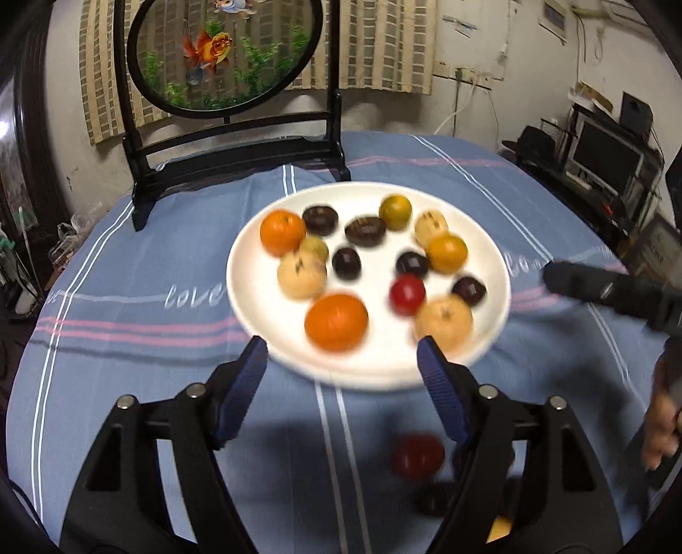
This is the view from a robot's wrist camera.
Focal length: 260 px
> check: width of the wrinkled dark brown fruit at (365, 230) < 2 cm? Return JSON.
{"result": false}
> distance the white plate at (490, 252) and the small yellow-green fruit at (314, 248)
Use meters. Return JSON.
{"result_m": 0.172}
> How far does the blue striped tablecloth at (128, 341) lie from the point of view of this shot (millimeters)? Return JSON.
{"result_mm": 171}
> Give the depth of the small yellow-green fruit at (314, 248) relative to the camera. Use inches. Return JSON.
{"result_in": 9.1}
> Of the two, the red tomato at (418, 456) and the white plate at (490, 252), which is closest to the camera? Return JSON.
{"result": "red tomato"}
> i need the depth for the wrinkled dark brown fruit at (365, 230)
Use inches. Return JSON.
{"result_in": 10.1}
